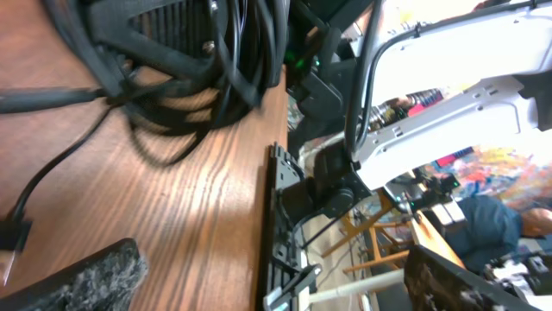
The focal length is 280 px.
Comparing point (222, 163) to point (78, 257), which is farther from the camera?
point (222, 163)

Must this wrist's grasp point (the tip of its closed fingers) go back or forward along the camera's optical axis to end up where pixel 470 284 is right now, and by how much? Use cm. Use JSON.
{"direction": "back", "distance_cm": 2.9}

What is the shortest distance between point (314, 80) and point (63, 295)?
239mm

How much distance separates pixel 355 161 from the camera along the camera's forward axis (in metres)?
0.367

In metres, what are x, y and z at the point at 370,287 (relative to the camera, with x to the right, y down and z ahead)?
(0.546, 0.760, 1.615)

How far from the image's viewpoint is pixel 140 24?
134mm

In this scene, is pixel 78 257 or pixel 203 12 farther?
pixel 78 257

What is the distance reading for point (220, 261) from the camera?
33.6 centimetres

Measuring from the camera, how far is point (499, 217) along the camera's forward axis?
184.7 cm

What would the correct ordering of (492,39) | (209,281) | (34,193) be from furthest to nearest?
(209,281) → (492,39) → (34,193)

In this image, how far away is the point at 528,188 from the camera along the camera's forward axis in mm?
3213

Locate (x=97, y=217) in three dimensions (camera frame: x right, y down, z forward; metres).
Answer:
(-0.161, 0.054, 0.248)

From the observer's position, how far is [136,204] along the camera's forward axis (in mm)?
284

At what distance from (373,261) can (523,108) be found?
7.856ft

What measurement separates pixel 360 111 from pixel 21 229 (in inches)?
11.91

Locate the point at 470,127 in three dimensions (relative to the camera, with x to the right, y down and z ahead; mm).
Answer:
(220, -33, 314)

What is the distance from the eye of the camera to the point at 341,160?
0.382 metres

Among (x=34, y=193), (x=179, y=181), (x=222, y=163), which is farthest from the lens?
(x=222, y=163)

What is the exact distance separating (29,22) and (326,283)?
2.209 meters

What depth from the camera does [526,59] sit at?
25.7 centimetres

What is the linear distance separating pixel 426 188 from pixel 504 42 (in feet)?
4.634

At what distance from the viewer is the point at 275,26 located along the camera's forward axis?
172mm

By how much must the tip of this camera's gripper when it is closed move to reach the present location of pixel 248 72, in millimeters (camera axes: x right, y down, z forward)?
(-16, -86, 80)

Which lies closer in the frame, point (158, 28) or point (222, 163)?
point (158, 28)

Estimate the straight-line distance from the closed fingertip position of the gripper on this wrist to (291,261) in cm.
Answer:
32.7

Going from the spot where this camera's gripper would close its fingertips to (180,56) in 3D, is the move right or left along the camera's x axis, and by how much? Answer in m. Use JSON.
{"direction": "left", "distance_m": 0.049}

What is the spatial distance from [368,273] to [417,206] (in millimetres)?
1215
